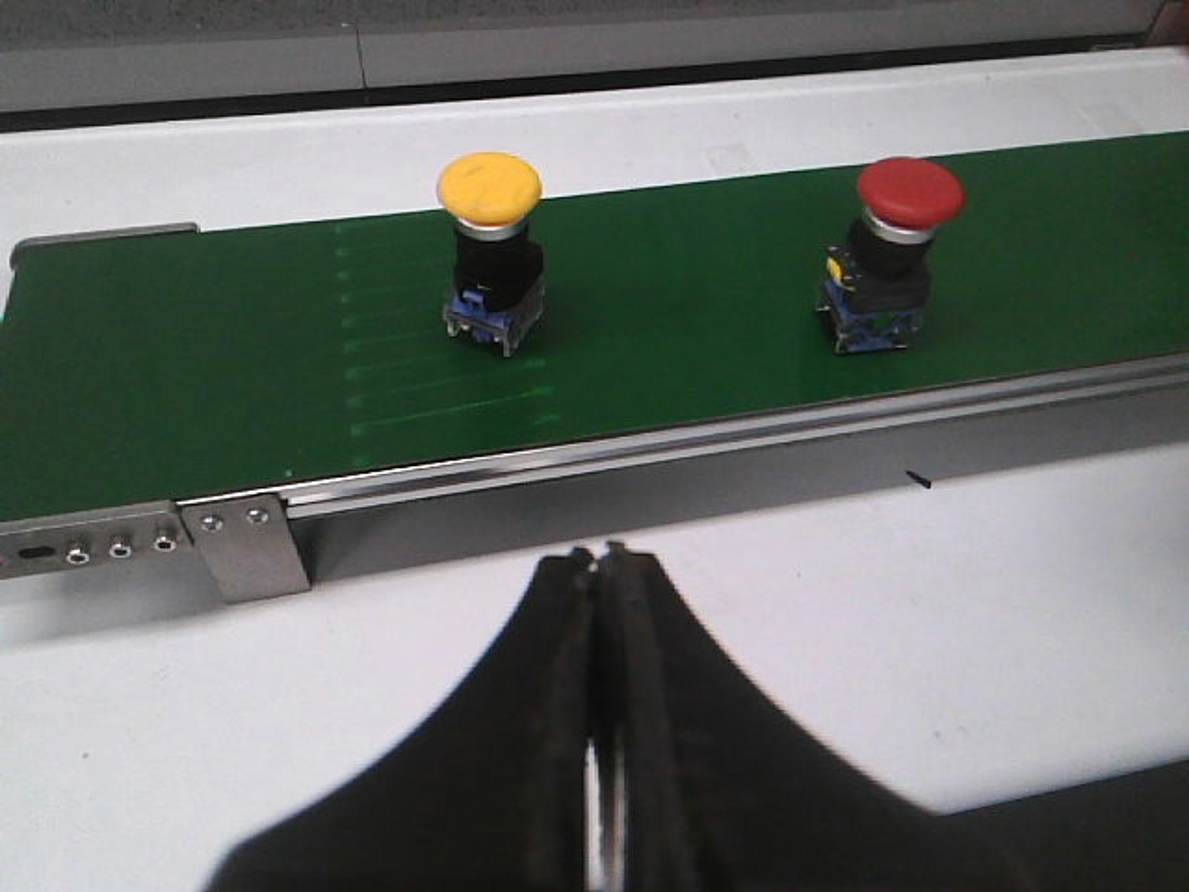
Query: Estimate the yellow button at (485, 186)'s real width, not how big it looks in the image. Give it in millimetres.
Result: 37 mm
Query: Estimate the distance between the camera and the green conveyor belt. Give it in millimetres.
Result: 364 mm
Query: In this picture, how far from the camera is the yellow button at (485, 186) in millimetres?
Result: 331 mm
